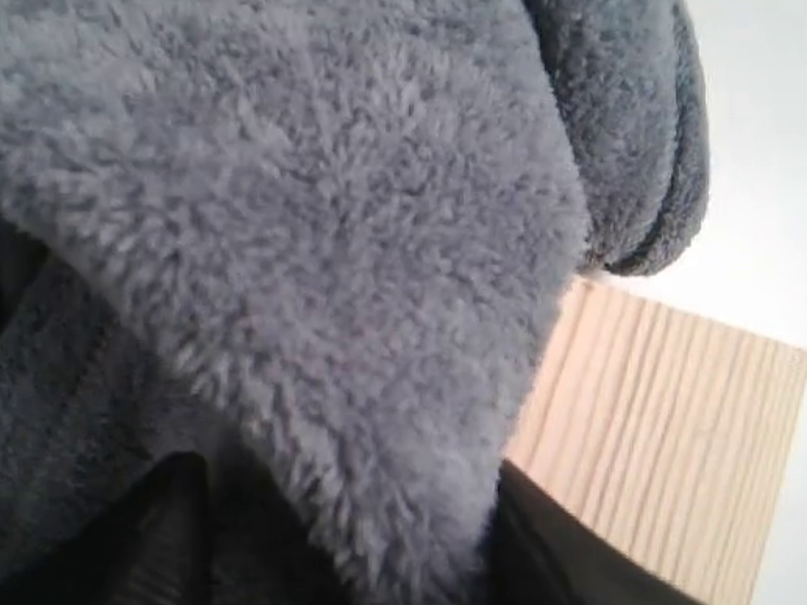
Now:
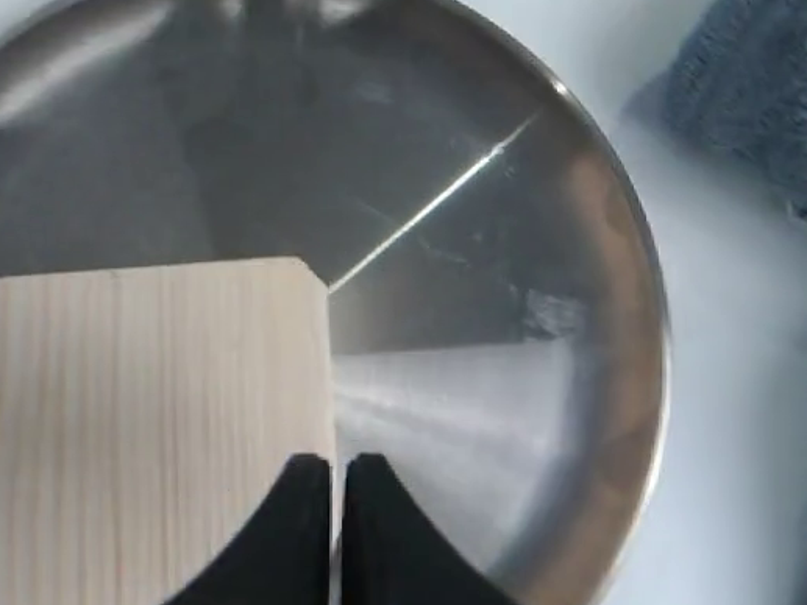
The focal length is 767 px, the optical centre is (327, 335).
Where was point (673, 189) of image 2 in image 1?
out of view
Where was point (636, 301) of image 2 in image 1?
out of view
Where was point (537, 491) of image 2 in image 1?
out of view
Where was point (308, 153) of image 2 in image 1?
out of view
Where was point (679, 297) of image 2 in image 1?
out of view
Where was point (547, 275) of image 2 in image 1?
out of view
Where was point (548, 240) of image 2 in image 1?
out of view
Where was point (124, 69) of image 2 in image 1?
out of view
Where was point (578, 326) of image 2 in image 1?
out of view
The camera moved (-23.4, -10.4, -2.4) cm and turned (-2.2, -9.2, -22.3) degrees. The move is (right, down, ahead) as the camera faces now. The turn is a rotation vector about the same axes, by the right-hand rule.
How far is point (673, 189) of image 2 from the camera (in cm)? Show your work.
In image 1: out of view, so can't triangulate
Estimated depth ≈ 24.2 cm
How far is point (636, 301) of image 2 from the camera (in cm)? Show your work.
In image 1: out of view, so can't triangulate
Estimated depth ≈ 23.4 cm
